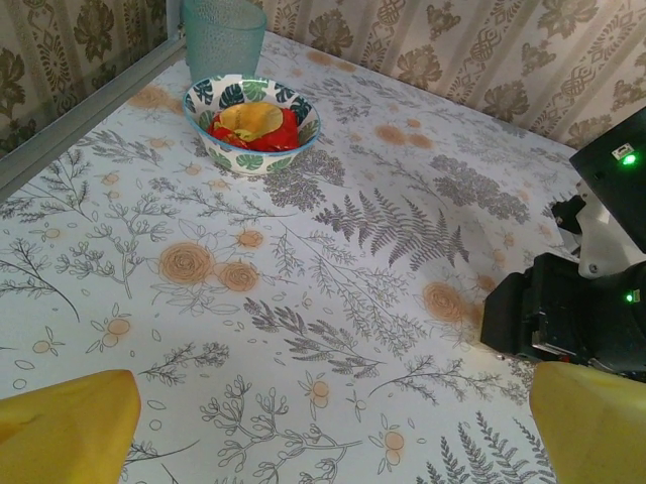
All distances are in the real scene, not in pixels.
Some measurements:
I'd like to know the distance between point (78, 111) and point (493, 329). Answer in a sentence.
=> The distance separating point (78, 111) and point (493, 329) is roughly 43.5 cm.
Is point (78, 111) nearer the camera than point (210, 359), or is it the reverse? Answer in a sentence.
=> When point (78, 111) and point (210, 359) are compared by distance to the camera, the closer is point (210, 359).
Is point (493, 329) at less than 20 cm from the camera? Answer yes or no.
=> no
How far back from the lens is point (402, 428)? Answer in a sentence.
=> Point (402, 428) lies at roughly 26.4 cm from the camera.
Tell me the distance from the camera to point (464, 260). Answer in a sentence.
=> Point (464, 260) has a depth from the camera of 38.2 cm.
